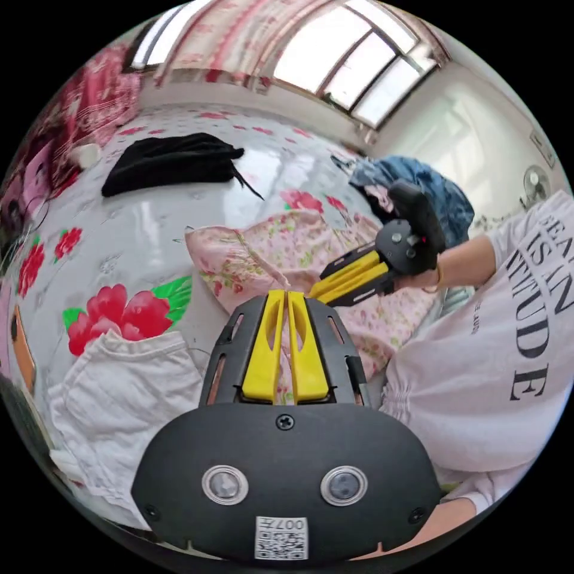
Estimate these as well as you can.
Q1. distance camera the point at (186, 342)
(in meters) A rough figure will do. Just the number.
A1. 0.20

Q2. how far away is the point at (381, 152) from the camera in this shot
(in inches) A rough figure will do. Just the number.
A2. 66

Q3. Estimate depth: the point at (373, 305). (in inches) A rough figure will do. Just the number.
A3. 15

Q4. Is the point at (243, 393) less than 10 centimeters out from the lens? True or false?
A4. true

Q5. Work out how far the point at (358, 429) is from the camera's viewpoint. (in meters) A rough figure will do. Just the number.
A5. 0.04

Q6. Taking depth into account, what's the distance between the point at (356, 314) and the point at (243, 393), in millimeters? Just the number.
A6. 324

